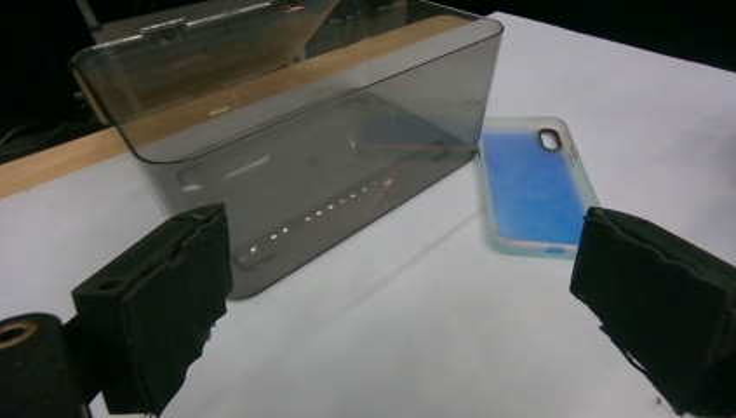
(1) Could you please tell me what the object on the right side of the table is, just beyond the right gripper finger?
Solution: It looks like a blue phone case with a pale, translucent edge and a camera cutout.
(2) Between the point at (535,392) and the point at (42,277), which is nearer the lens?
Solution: point at (535,392)
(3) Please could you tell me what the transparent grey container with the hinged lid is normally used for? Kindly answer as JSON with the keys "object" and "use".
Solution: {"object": "transparent grey container with hinged lid", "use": "storing and protecting items"}
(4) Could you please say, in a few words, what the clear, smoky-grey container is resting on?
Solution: On a white tabletop surface
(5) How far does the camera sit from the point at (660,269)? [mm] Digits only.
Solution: 68
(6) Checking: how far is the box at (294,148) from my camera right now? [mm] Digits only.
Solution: 176
